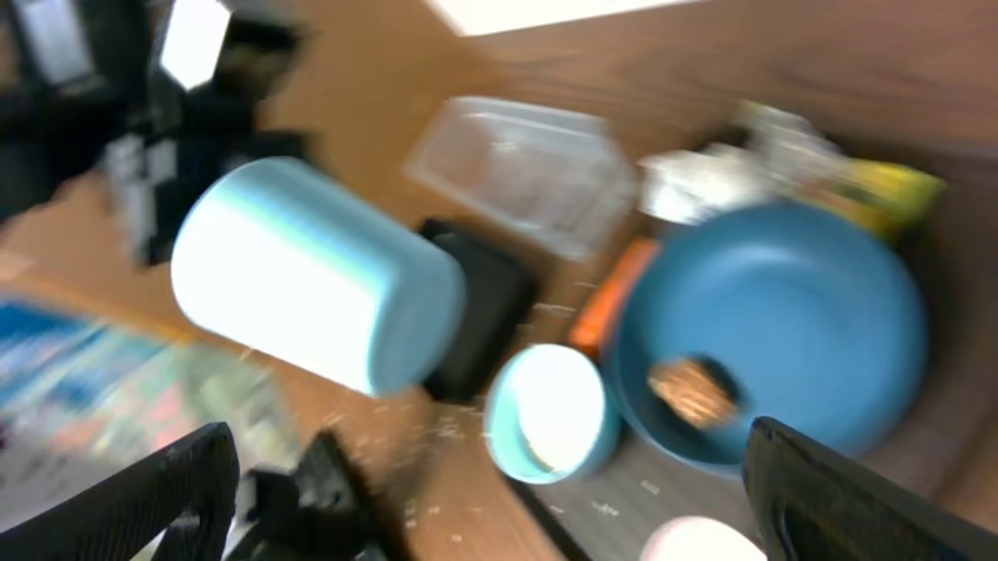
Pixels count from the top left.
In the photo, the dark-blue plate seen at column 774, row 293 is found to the right of the gripper.
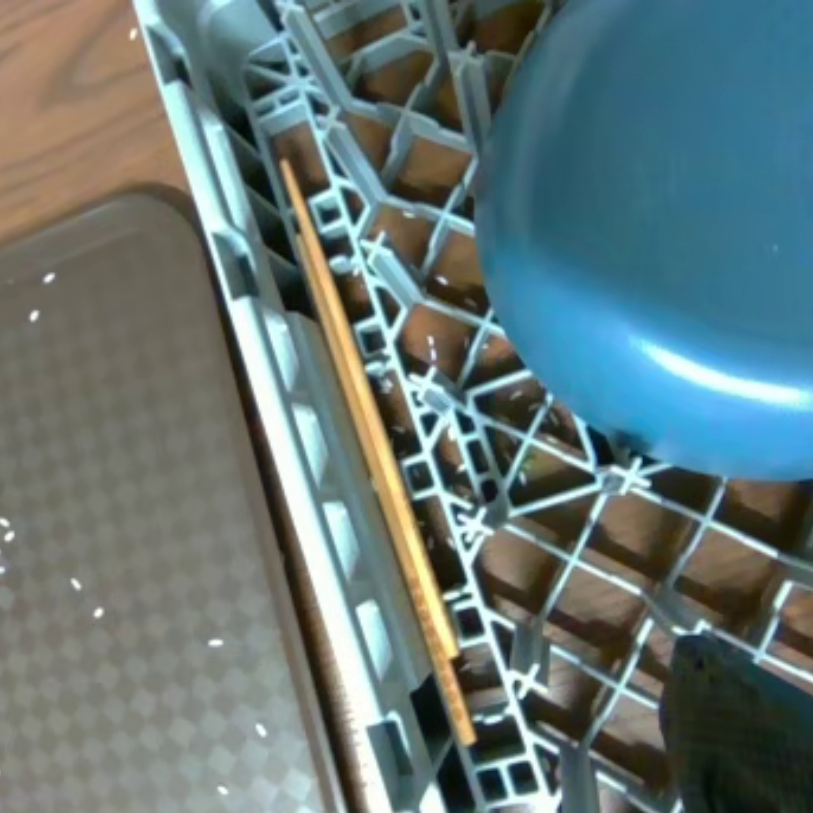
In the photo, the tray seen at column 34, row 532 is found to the left of the gripper.
